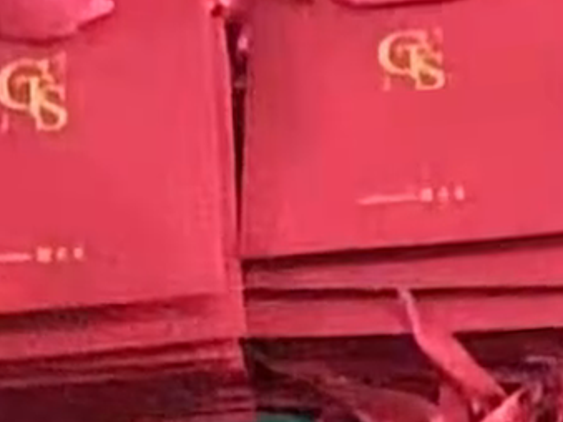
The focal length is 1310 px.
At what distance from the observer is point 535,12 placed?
546 mm

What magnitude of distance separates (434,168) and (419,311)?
0.06m

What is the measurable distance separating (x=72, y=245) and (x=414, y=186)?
0.13 metres

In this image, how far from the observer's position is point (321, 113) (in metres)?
0.54

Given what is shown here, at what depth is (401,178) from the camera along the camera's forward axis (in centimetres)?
52.0

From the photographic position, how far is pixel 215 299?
498 millimetres

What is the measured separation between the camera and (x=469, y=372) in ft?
1.59

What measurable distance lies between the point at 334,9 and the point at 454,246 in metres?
0.12

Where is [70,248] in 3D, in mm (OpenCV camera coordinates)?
(-79, 15, 506)

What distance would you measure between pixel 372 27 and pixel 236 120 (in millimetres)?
69

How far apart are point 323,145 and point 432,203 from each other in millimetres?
51

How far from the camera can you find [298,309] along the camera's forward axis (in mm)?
506

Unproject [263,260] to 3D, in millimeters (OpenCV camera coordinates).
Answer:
(-7, 19, 509)

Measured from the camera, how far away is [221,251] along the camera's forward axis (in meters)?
0.50

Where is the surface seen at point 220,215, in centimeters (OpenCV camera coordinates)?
(-2.3, 0.2, 50.7)

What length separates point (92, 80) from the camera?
52.2 centimetres

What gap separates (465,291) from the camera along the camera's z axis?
19.69 inches
